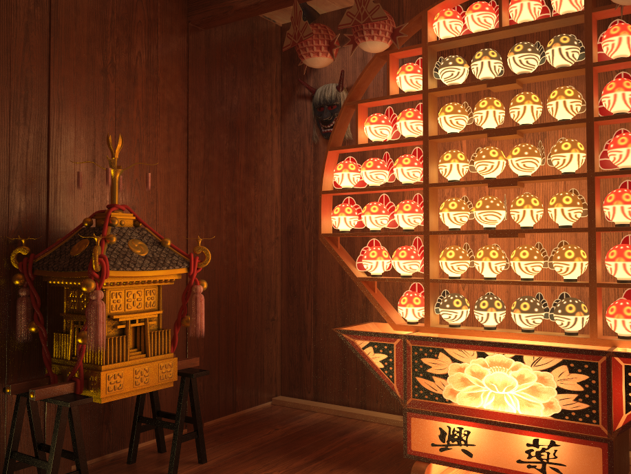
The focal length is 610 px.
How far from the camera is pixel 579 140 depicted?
2.97 m

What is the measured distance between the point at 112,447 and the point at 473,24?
2636 millimetres

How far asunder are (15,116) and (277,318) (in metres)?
2.02

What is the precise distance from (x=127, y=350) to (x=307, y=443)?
44.3 inches

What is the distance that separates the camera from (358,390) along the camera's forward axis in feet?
12.2

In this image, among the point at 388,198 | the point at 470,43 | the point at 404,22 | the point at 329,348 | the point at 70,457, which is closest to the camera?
the point at 70,457

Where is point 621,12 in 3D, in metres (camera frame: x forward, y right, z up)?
(2.22, 1.16, 0.85)

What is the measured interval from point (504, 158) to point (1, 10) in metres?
2.24

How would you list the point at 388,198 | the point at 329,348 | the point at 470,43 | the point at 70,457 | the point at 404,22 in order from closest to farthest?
the point at 70,457
the point at 470,43
the point at 388,198
the point at 404,22
the point at 329,348

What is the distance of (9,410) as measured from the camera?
2.67 m

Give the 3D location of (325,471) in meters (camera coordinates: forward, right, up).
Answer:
(2.77, 0.05, -1.06)

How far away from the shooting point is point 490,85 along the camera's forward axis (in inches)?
103

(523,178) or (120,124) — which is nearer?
(523,178)

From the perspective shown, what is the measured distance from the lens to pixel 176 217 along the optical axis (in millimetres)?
3402

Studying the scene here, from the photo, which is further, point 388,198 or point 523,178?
point 388,198

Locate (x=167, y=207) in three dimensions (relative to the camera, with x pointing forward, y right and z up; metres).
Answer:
(3.35, -0.80, 0.16)

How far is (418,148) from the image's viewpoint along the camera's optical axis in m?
2.95

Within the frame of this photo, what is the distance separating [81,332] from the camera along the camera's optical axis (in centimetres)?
240

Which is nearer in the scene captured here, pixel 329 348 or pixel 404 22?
pixel 404 22

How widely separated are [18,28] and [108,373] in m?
1.53

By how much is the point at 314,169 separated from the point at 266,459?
1825 mm

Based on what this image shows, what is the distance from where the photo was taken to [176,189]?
3.41 m

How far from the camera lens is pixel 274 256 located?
4063mm
